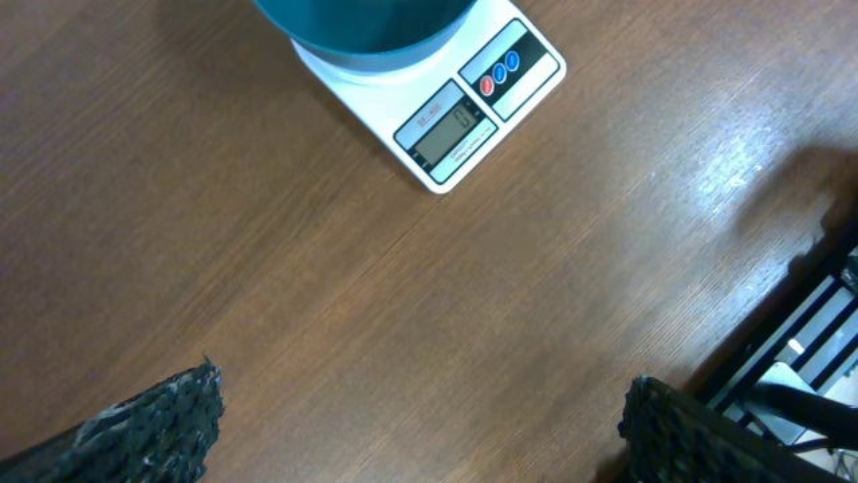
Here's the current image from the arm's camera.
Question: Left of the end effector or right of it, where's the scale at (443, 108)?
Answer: Right, that's it.

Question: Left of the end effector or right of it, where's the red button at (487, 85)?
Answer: Right, that's it.

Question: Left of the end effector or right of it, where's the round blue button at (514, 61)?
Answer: Right, that's it.

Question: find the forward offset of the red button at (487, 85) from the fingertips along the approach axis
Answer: Around 29.7 cm to go.

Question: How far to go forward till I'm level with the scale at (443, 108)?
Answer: Close to 28.6 cm.

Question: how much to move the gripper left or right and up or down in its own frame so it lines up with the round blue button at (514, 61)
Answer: It's 6.8 cm to the right and 4.9 cm up.

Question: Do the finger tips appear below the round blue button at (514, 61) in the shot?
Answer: Yes.

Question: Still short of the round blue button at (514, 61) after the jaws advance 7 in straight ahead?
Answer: Yes

